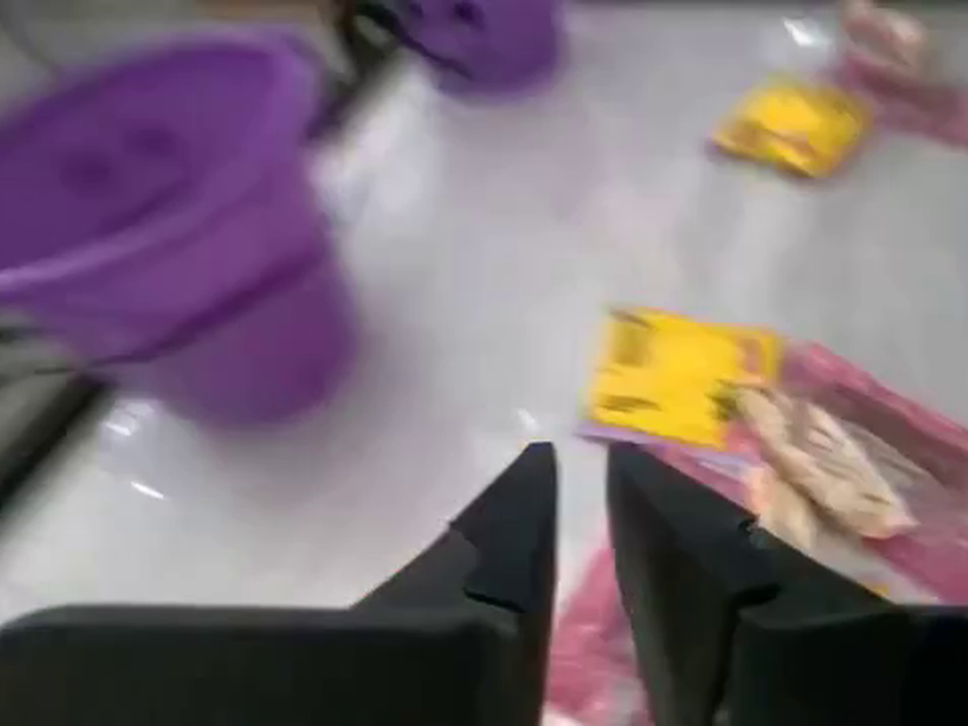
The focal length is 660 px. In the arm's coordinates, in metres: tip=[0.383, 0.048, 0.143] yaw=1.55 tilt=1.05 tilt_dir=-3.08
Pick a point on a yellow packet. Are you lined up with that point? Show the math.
Yellow packet: pixel (676, 361)
Going straight down, the gripper lands at: (615, 698)
Offset right in the picture ≈ 0.040 m
Offset up in the picture ≈ 0.137 m
Picture right, in the arm's axes = (cos(yaw), sin(yaw)) = (cos(1.55), sin(1.55)) = (0.021, 1.000)
Picture up, in the arm's axes = (-sin(yaw), cos(yaw)) = (-1.000, 0.021)
Move = offset right · picture right + offset up · picture up = 0.040 · (0.021, 1.000) + 0.137 · (-1.000, 0.021) = (-0.136, 0.043) m
New position = tip + move = (0.383, 0.048) + (-0.136, 0.043) = (0.247, 0.091) m
Length of the move = √((-0.136)² + 0.043²) = 0.143 m
Lined up (within 0.02 m)? 0.143 ≥ 0.02, so no
